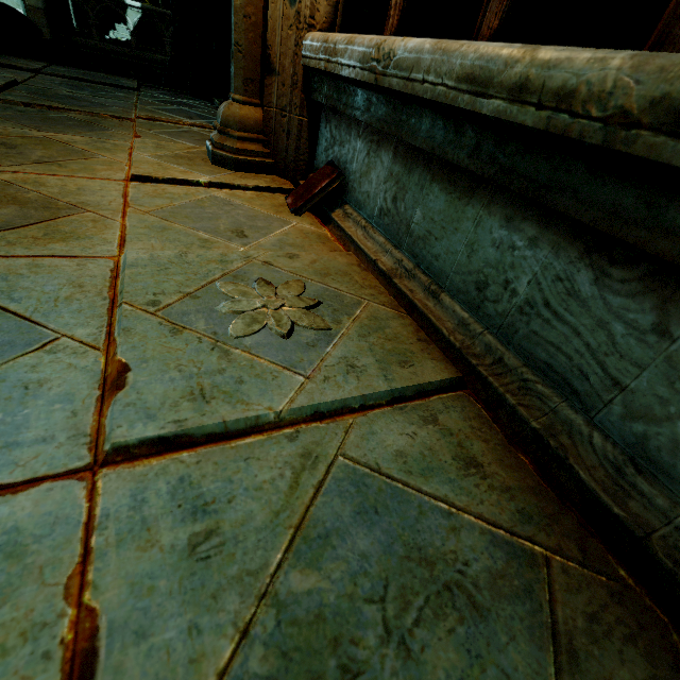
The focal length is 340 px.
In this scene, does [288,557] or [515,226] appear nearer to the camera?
[288,557]

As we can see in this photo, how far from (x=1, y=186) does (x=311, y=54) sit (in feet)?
5.44

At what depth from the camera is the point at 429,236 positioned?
1.38 meters

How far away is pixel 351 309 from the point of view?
125cm

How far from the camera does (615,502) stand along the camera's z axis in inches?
31.2

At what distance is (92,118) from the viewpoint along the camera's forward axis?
295cm

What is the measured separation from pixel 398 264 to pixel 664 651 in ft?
4.37

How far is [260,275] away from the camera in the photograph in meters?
1.31

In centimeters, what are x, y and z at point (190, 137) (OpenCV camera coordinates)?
(-131, -178, 299)

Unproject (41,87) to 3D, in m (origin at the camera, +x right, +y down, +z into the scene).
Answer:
(-2.97, -2.51, 3.38)

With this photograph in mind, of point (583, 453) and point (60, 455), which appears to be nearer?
point (60, 455)

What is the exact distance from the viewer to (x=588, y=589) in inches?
27.0

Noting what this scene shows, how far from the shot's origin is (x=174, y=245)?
1.44 m

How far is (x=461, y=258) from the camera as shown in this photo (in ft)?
4.08

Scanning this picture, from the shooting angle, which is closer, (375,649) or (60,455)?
(375,649)

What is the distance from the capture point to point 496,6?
1.00m

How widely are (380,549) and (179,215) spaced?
170cm

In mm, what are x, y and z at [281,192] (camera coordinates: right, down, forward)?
(-393, -981, 2268)

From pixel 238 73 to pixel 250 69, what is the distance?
8 centimetres

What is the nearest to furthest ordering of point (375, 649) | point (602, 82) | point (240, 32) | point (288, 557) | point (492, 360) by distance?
point (375, 649) → point (288, 557) → point (602, 82) → point (492, 360) → point (240, 32)

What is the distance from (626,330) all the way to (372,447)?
67 centimetres

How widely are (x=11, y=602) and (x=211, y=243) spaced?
1308 mm

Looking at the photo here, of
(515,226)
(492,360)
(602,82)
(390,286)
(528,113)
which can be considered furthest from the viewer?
(390,286)
